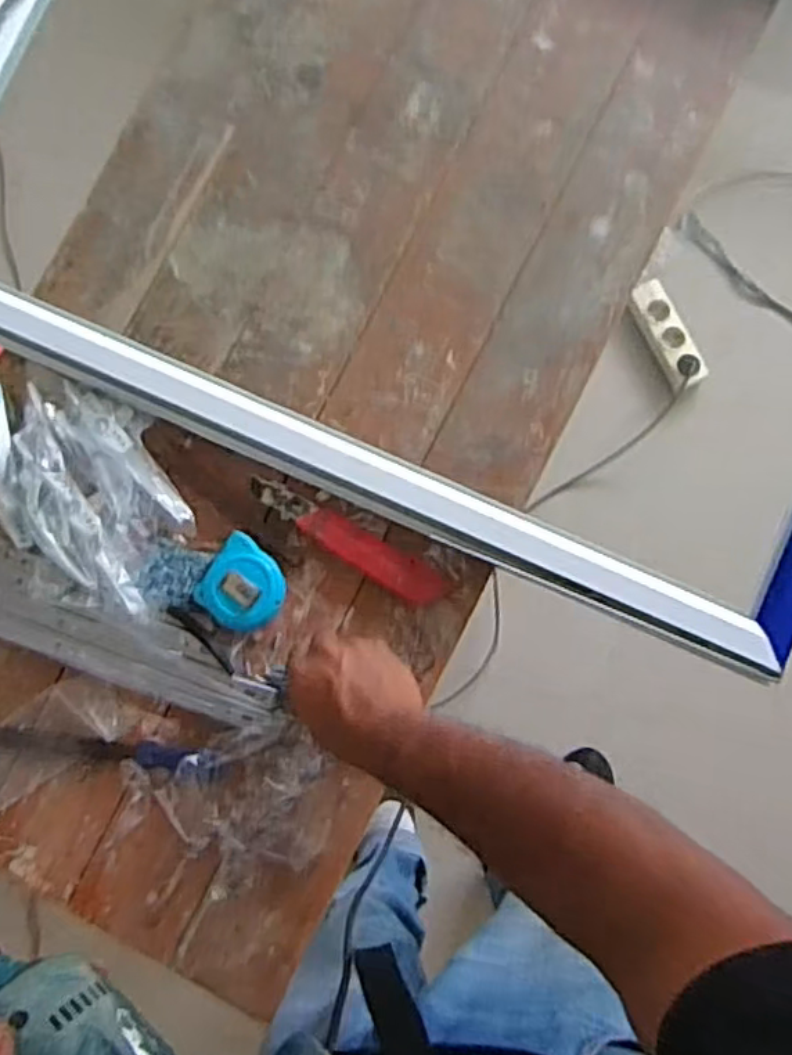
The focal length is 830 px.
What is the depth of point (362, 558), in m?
0.690
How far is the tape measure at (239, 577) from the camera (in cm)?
69.8
